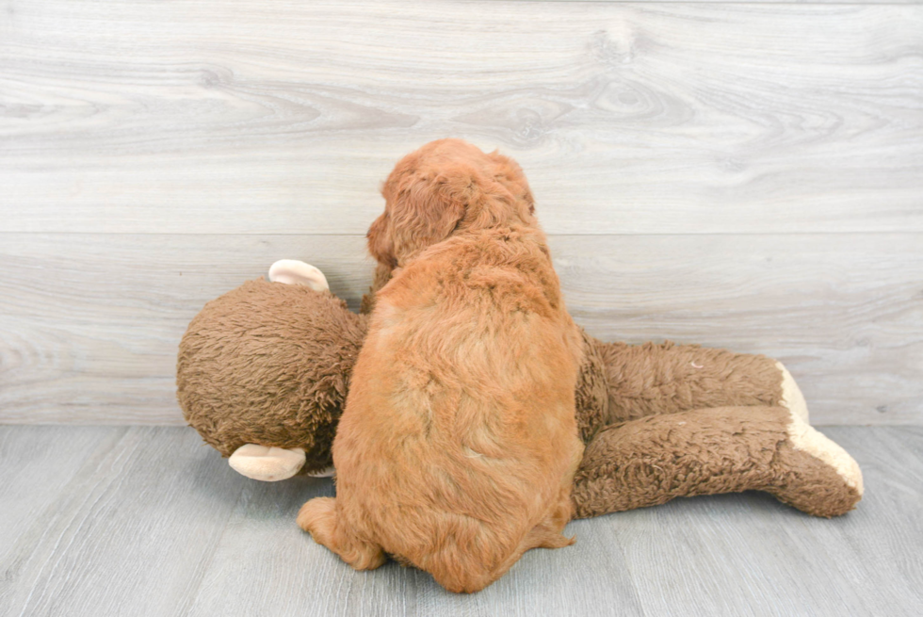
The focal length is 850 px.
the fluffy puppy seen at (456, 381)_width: 17 centimeters
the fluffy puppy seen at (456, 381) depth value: 63 centimeters
